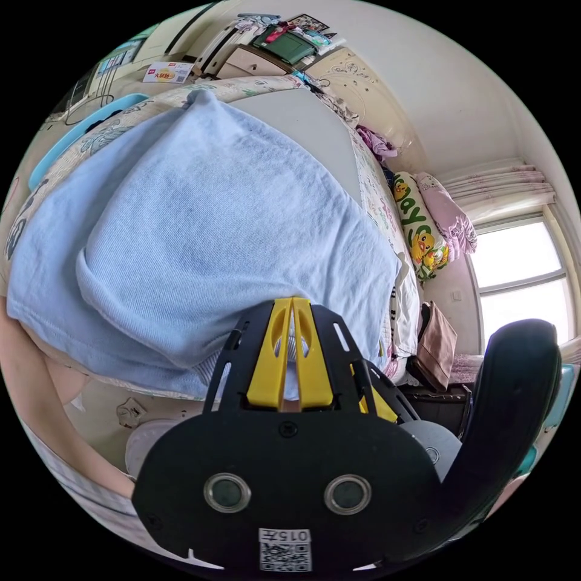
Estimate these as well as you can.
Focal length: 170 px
Operator: In the actual world, the spot at pixel <307, 367> is how far from the spot at pixel <284, 155>, in millimetres?
Robot: Around 254 mm
Operator: Report the depth value at the spot at pixel <284, 155>. In millimetres, please.
Robot: Around 187 mm
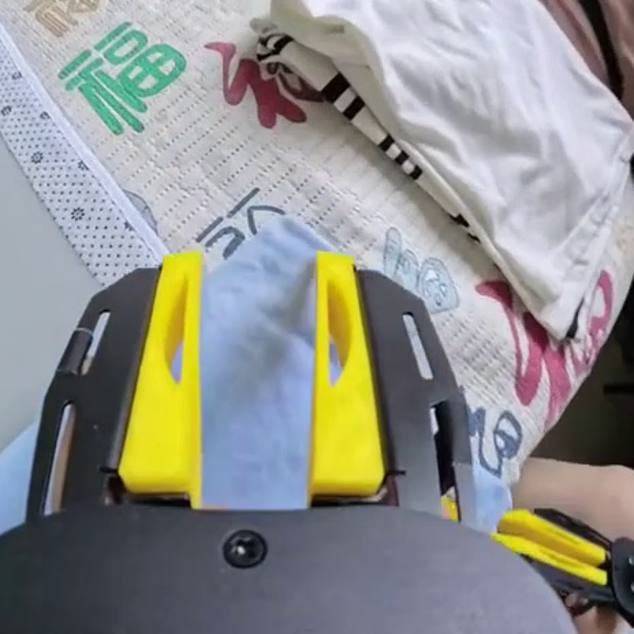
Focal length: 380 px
Operator: In the actual world, the spot at pixel <528, 372> is how far from the spot at pixel <217, 213>, in millimetres?
Robot: Around 287 mm
Operator: Report the depth value at the spot at pixel <38, 312>. In millimetres, please.
Robot: Around 217 mm
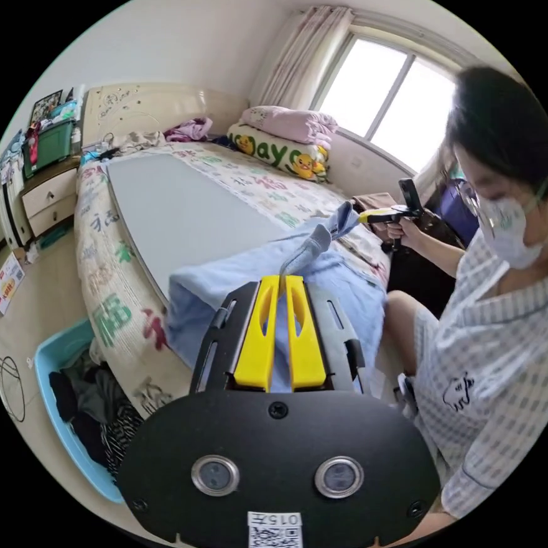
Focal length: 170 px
Operator: In the actual world, the spot at pixel <137, 275> is how far from the spot at pixel <326, 205>, in millimetres?
Robot: Around 1073 mm
Operator: Report the depth value at the spot at pixel <326, 205>. In millimetres, please.
Robot: Around 1056 mm
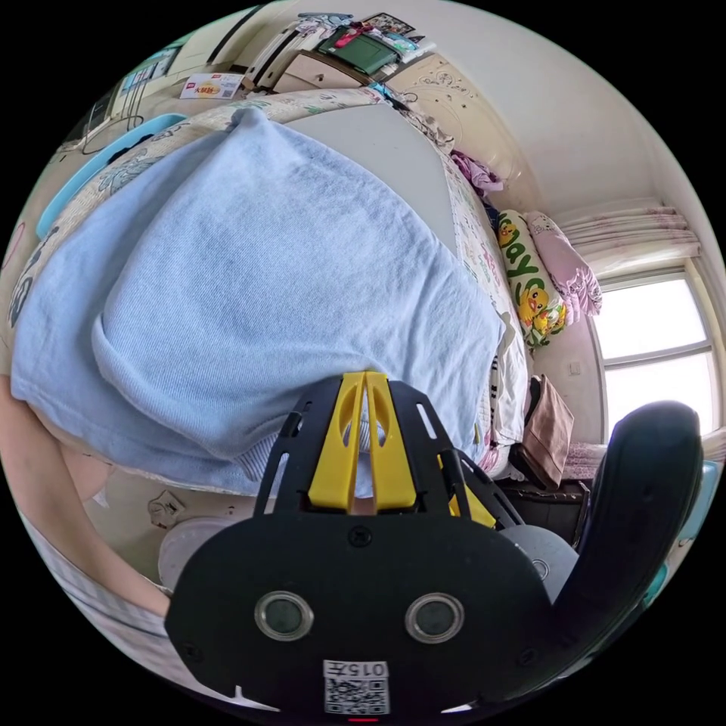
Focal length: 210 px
Operator: In the actual world, the spot at pixel <305, 474> is how far from the spot at pixel <285, 333>, in millimetres?
Robot: Around 100 mm
Operator: Report the depth value at the spot at pixel <285, 333>. In millimetres, please.
Robot: Around 139 mm
